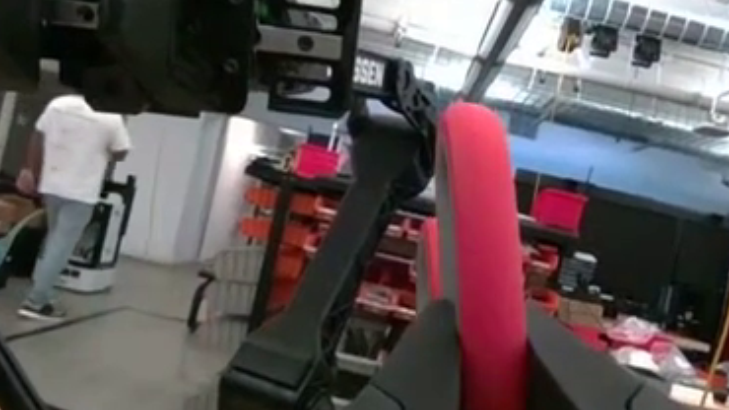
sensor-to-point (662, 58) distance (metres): 4.40
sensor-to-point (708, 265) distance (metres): 4.41
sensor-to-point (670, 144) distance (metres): 4.85
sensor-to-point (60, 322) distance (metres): 4.15
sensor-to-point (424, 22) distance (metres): 4.72
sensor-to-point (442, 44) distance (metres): 4.72
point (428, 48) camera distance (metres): 4.86
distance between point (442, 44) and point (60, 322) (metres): 3.22
